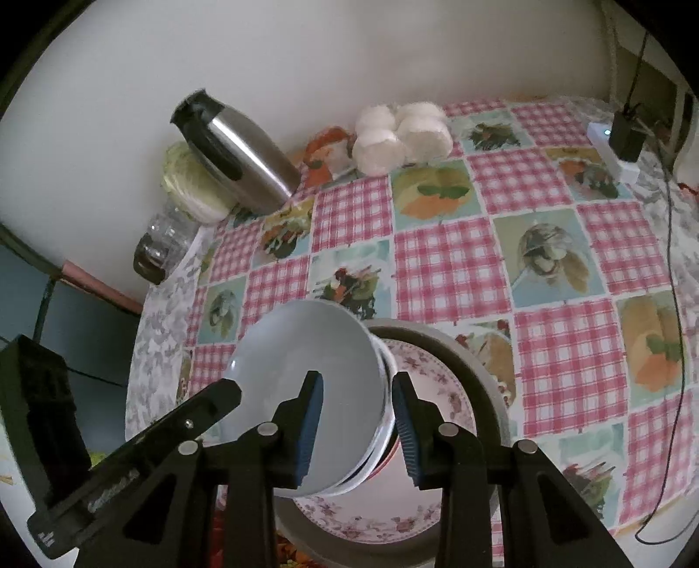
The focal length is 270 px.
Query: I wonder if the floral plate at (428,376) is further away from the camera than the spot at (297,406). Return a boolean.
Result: True
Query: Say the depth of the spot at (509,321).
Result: 23.5 centimeters
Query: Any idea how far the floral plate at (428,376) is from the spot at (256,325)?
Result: 14.0 centimeters
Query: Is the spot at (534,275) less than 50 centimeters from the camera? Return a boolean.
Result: True
